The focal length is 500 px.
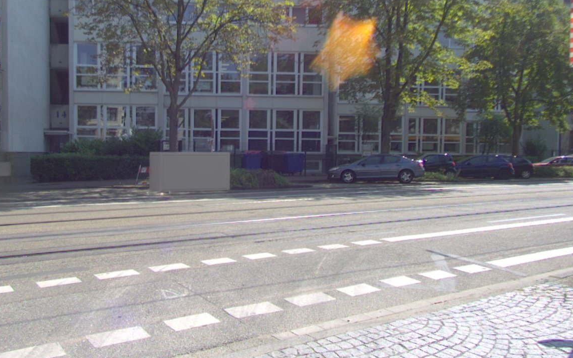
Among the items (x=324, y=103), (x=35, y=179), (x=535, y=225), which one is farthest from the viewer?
(x=324, y=103)

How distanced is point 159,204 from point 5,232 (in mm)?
5393

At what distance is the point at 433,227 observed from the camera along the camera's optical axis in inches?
400

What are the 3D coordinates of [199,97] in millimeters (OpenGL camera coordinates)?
(-5726, 5167, -32231)

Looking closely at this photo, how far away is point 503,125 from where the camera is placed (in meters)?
43.5

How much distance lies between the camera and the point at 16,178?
23094 millimetres

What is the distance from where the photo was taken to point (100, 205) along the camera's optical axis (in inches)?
479

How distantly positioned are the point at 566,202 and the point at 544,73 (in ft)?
68.3

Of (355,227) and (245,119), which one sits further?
(245,119)

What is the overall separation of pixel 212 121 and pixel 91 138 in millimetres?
7872

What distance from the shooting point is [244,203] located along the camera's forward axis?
1381cm

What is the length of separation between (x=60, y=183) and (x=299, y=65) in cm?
2220

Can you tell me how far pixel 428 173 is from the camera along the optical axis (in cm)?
2877

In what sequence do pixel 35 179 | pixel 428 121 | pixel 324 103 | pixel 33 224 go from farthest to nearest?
1. pixel 428 121
2. pixel 324 103
3. pixel 35 179
4. pixel 33 224

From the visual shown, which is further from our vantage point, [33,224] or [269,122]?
[269,122]

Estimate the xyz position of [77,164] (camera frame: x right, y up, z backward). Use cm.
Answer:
(-953, 62, -2170)

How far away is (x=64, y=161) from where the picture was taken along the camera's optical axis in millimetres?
21397

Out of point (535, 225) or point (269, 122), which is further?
point (269, 122)

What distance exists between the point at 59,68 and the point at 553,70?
31.1 metres

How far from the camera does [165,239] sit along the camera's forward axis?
7.66 meters

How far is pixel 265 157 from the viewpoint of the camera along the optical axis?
28.9 meters

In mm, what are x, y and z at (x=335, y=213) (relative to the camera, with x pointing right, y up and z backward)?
(1096, -781, -12013)

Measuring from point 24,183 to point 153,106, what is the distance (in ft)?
36.6
